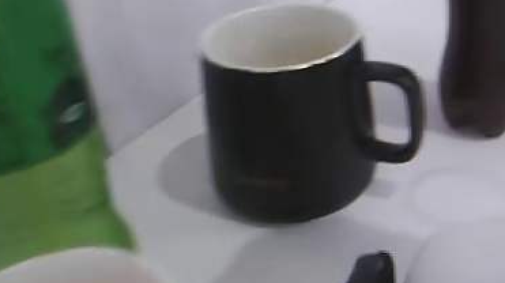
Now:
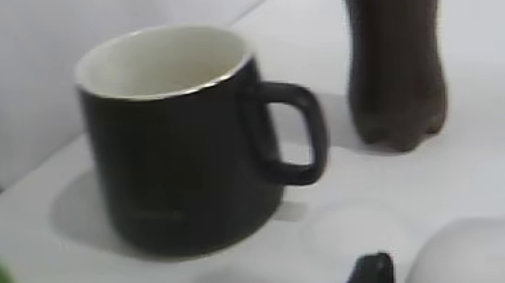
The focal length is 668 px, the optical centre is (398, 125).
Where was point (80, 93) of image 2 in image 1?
[203, 62]
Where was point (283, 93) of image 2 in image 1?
[388, 72]
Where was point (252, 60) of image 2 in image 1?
[360, 40]
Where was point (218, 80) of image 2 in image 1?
[329, 58]
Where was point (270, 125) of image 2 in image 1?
[369, 103]
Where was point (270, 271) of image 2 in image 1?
[363, 243]
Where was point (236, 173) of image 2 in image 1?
[336, 147]
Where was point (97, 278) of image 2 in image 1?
[203, 236]
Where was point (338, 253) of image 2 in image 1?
[428, 232]
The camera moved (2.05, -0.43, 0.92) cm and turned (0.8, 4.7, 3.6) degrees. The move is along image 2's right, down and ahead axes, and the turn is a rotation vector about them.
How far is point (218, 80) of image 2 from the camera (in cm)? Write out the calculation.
Match in image 1: (329, 58)
Lens distortion: small
Without the rotation = (329, 58) rotated by (-0.8, -4.7, -3.6) degrees = (269, 73)
Shift in x = 269 - 218 = 51 px
Pixels from centre = 269 - 398 = -129 px
Depth = (focal length * move right - pixels from centre * move ahead) / shift = (668 * 2.05 - (-129) * 0.92) / 51 = (1369.4 - (-118.68)) / 51 = 1488.08 / 51 = 29.2 cm
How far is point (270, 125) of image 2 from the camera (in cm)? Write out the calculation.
Match in image 1: (369, 103)
Lens distortion: small
Without the rotation = (369, 103) rotated by (-0.8, -4.7, -3.6) degrees = (313, 116)
Shift in x = 313 - 270 = 43 px
Pixels from centre = 313 - 398 = -85 px
Depth = (focal length * move right - pixels from centre * move ahead) / shift = (668 * 2.05 - (-85) * 0.92) / 43 = (1369.4 - (-78.2)) / 43 = 1447.6 / 43 = 33.7 cm
